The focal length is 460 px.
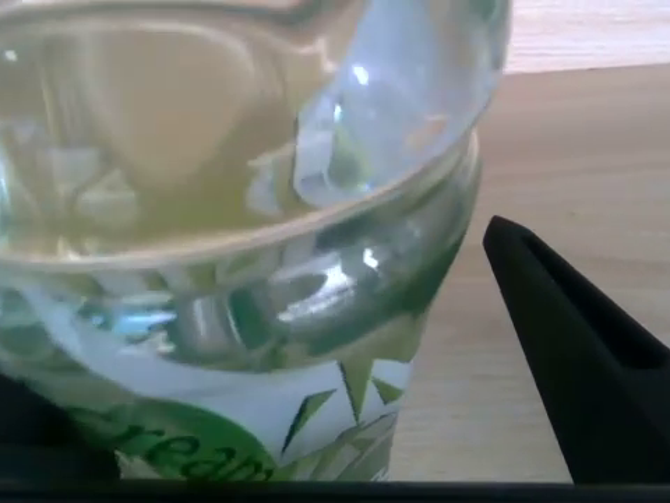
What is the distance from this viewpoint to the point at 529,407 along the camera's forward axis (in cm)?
19.3

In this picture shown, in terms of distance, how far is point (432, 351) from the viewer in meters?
0.211

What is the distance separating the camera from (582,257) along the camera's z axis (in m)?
0.251

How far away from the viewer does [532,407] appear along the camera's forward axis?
0.632 ft
